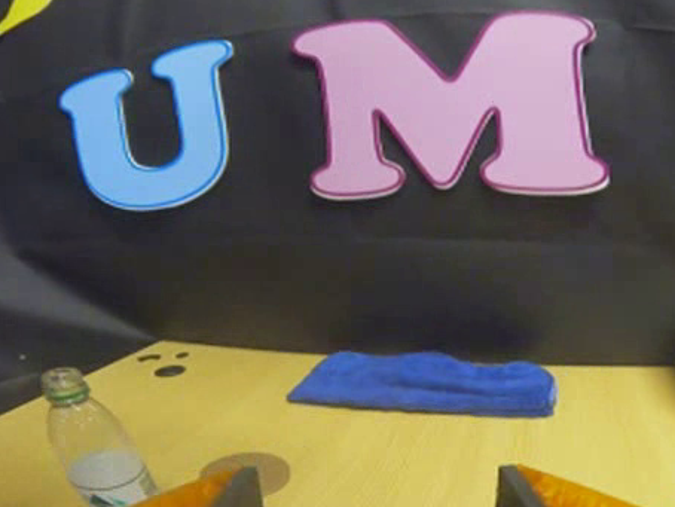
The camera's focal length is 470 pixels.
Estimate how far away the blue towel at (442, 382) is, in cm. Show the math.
Actual span ≈ 34.0 cm
Edges: (308, 375), (556, 389)
Apparent span = √((556 - 308)² + (389 - 375)²) = 248 px
Depth = focal length · actual span / apparent span = 470 · 34.0 / 248 = 64.4 cm
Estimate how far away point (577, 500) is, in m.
0.12
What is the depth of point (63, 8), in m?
0.56
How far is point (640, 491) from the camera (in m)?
0.38
